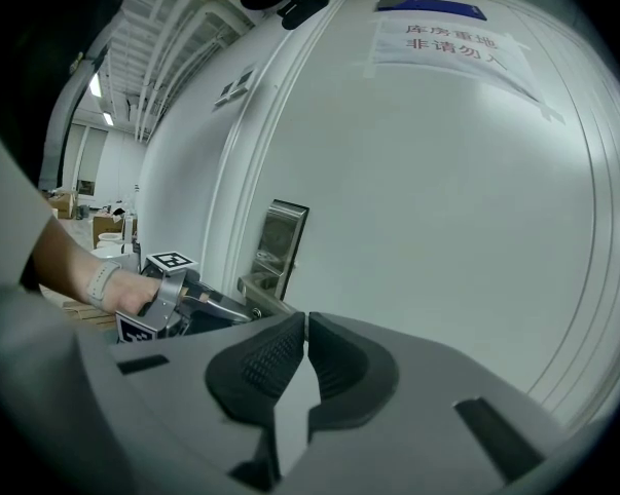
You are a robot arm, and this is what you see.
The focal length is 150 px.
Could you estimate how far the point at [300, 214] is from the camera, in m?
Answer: 0.224 m from the camera.
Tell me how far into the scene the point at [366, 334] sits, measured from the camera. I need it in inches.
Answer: Maybe 2.9 in.
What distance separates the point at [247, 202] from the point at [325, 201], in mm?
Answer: Around 164 mm.
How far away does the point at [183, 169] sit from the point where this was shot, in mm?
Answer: About 515 mm from the camera.
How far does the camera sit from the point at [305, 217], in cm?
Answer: Close to 22.5 cm.
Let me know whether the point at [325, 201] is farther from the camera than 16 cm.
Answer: Yes
